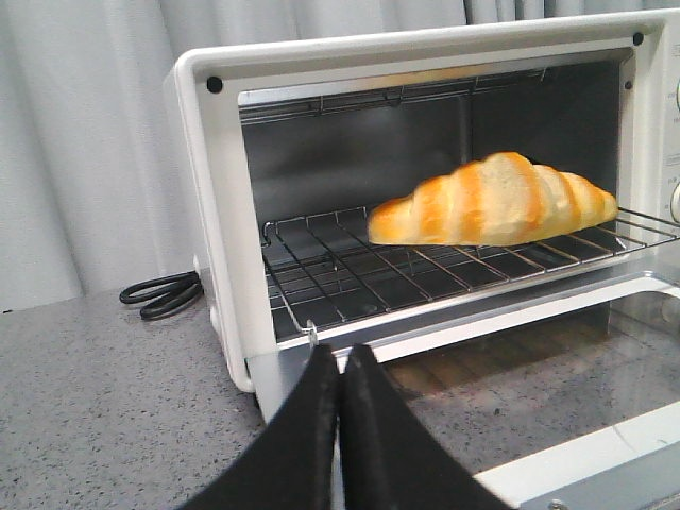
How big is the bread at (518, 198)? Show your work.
Physical size ≈ 13.4 cm
Edge pixels: (400, 198), (613, 198)
Size in pixels = 613 − 400 = 213 px
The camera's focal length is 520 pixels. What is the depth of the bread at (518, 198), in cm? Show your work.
Depth = focal length × physical size / size in pixels = 520 × 13.4 / 213 = 32.7 cm
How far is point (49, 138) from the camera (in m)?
0.526
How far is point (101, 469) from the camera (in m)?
0.282
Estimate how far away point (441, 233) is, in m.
0.314
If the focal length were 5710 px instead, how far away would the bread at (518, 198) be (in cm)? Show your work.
Depth = focal length × physical size / size in pixels = 5710 × 13.4 / 213 = 359.2 cm
